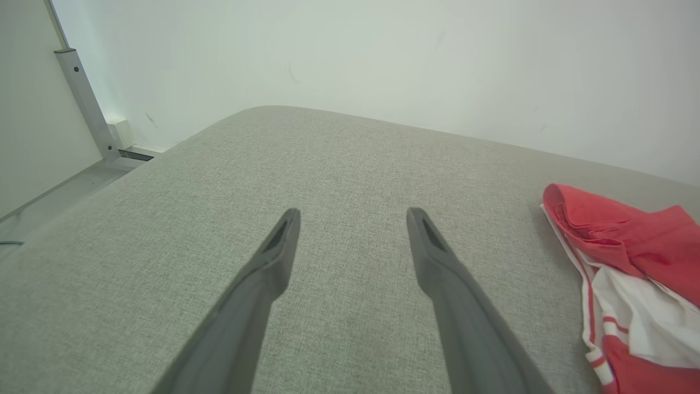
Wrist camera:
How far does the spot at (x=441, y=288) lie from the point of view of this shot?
Maybe 0.075 m.
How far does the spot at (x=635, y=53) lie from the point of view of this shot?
Maybe 0.473 m.
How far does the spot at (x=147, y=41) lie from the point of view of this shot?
Maybe 0.639 m.
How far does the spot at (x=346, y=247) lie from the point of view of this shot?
Maybe 0.219 m.
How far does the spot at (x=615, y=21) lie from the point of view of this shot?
Maybe 0.455 m.
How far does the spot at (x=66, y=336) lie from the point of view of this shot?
Maybe 0.155 m.
